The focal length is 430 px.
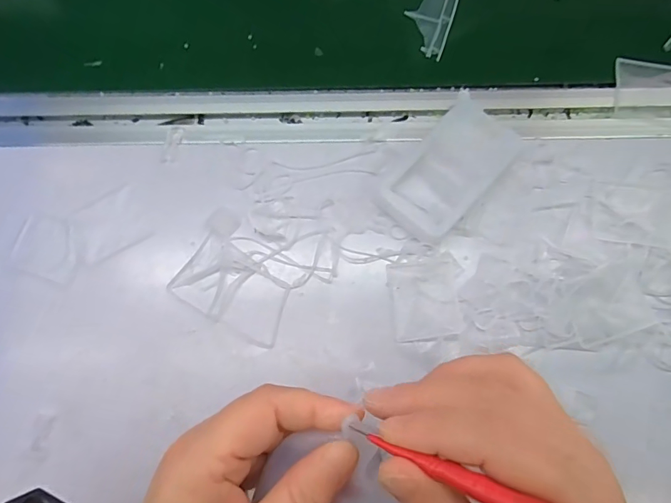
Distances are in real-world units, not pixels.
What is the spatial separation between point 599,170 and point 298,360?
0.797ft

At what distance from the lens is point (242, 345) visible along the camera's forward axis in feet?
0.932

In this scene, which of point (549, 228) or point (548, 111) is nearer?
point (549, 228)

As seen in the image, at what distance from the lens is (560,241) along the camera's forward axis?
27.9cm

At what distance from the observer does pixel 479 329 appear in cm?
27.2

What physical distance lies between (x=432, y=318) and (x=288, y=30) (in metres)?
0.350

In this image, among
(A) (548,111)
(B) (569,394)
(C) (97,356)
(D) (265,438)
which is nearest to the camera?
(D) (265,438)

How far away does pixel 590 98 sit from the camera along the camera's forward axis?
31.5cm

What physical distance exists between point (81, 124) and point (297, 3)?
243 mm

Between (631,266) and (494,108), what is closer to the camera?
(631,266)

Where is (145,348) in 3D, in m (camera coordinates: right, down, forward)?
(-0.124, 0.064, 0.288)

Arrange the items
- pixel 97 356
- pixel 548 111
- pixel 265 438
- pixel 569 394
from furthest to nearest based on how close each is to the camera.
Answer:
pixel 548 111, pixel 97 356, pixel 569 394, pixel 265 438

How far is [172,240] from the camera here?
0.302 metres

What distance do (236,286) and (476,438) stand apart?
0.198 meters

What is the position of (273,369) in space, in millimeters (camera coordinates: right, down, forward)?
(-40, 75, 278)

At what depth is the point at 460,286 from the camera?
0.282 m

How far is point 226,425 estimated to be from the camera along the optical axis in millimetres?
160

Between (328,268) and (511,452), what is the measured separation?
18.1cm

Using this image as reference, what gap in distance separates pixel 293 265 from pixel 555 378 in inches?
7.15

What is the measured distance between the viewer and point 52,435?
0.281 metres

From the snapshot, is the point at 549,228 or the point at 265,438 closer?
the point at 265,438

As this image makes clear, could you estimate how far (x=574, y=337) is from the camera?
10.35 inches

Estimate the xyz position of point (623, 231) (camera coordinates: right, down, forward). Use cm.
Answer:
(19.0, -1.3, 27.9)
